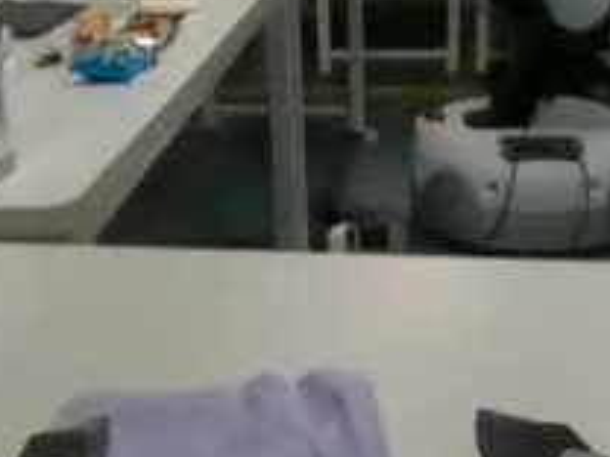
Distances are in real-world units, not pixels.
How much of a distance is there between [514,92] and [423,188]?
0.326 m

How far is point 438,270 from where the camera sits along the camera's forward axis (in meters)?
0.581

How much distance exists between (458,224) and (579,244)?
27.6 cm

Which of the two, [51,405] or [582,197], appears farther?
[582,197]

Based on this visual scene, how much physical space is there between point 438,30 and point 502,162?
6.628ft

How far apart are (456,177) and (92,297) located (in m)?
1.728

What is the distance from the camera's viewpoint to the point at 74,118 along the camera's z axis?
88.7cm

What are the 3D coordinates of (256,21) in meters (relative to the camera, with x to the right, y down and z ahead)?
(-0.065, -0.276, 1.331)

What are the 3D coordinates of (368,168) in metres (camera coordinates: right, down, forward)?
(0.189, -0.177, 2.937)

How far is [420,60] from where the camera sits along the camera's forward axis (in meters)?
3.796

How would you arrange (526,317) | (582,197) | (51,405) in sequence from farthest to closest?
(582,197) → (526,317) → (51,405)

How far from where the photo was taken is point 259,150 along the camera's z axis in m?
3.119

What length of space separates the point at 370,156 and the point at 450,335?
2.515 meters

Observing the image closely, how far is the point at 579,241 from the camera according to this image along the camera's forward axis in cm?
220.1

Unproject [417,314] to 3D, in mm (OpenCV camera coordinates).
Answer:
(62, 48, 535)

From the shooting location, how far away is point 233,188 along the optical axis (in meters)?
2.847

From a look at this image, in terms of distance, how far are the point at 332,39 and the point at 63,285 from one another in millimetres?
3523

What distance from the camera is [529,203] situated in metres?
2.150

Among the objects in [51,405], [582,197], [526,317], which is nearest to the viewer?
[51,405]

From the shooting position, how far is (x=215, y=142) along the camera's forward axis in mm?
3200

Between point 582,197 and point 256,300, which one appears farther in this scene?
point 582,197

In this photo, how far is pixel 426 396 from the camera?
46.5 centimetres
